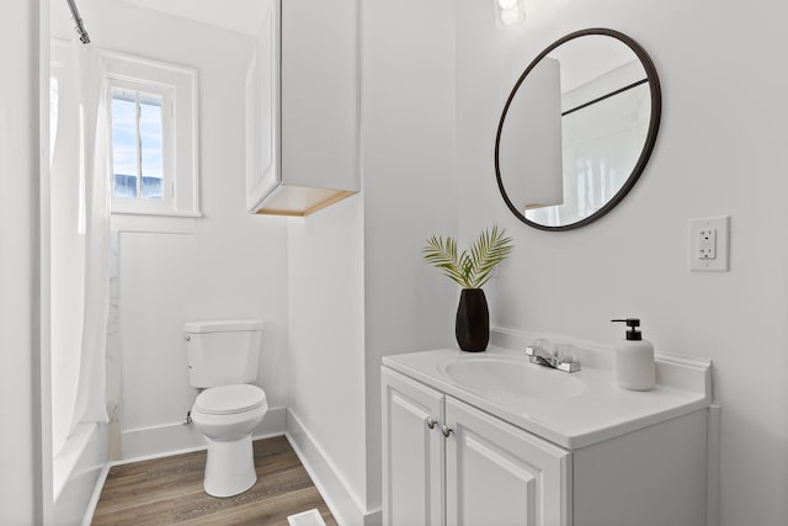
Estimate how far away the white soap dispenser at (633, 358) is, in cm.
99.4
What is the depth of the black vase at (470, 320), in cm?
146.8
